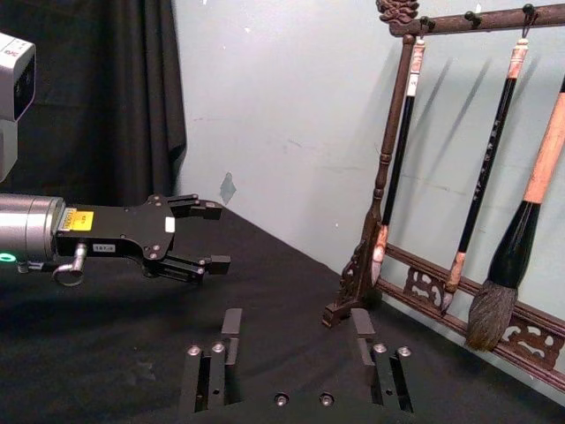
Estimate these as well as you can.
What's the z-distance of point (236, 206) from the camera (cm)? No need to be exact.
77 cm
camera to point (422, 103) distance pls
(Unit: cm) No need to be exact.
40 cm
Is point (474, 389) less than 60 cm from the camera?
yes
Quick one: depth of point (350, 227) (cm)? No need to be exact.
52 cm
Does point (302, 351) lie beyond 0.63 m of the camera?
no
